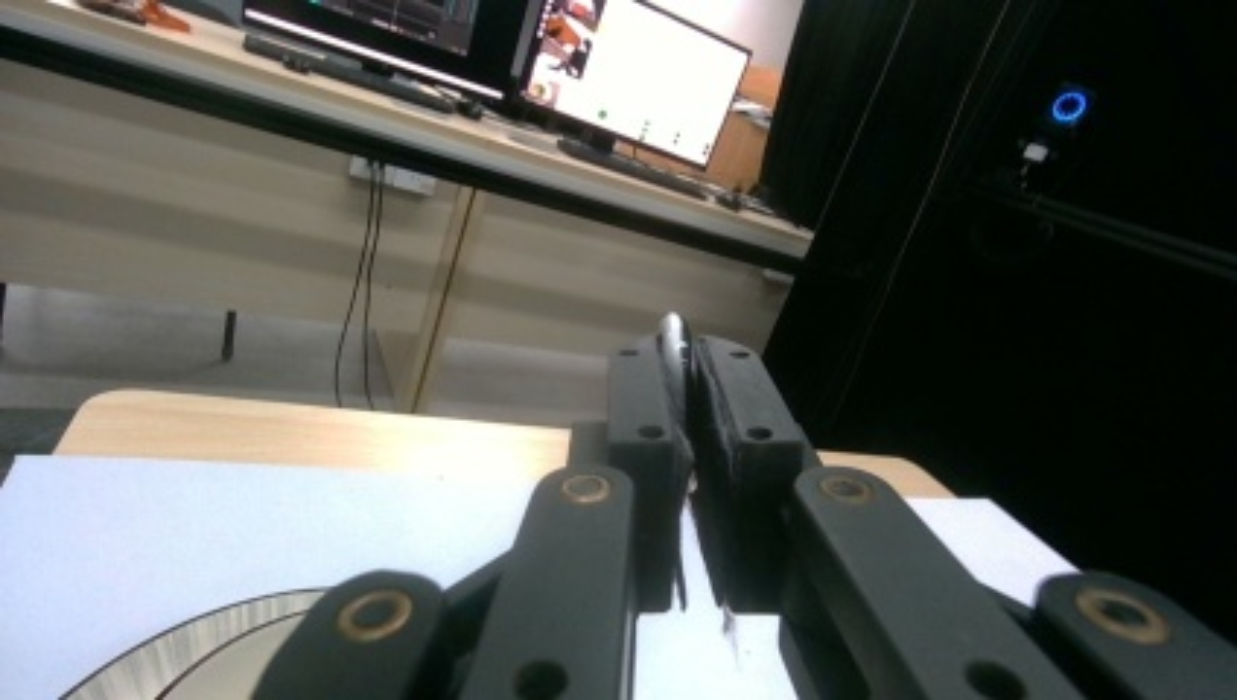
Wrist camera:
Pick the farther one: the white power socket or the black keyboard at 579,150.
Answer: The black keyboard is the more distant one.
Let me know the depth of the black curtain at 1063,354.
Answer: Roughly 50.5 inches.
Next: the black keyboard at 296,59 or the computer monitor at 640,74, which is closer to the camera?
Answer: The black keyboard is closest.
